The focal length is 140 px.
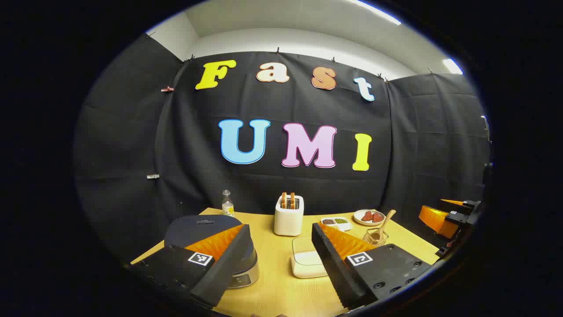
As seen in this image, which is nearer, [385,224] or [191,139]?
[385,224]

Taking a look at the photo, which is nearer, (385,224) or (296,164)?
(385,224)

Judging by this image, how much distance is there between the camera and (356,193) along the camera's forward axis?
34.88 inches

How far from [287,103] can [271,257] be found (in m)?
0.958

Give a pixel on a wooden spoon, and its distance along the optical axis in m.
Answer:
(379, 231), 0.365 m

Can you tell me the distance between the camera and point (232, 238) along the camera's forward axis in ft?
0.328

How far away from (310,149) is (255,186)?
1.438 feet

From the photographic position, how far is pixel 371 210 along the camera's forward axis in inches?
29.19

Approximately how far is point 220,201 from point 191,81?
107.0 cm

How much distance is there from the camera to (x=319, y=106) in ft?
2.850

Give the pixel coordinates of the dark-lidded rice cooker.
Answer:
(207, 229)

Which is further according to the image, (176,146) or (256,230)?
(176,146)

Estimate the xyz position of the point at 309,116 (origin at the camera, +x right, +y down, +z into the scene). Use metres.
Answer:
(0.190, -0.338, 0.869)

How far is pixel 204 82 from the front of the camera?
0.792 m

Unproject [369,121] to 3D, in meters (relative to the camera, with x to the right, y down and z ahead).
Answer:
(0.667, -0.338, 0.868)

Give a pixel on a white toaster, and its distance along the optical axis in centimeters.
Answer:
[289,214], 54.6 centimeters

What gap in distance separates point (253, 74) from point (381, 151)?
1.160 metres

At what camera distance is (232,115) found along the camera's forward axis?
83.6cm

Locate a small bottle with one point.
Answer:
[227,204]

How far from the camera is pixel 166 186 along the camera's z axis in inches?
28.04

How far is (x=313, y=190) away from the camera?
0.873 meters
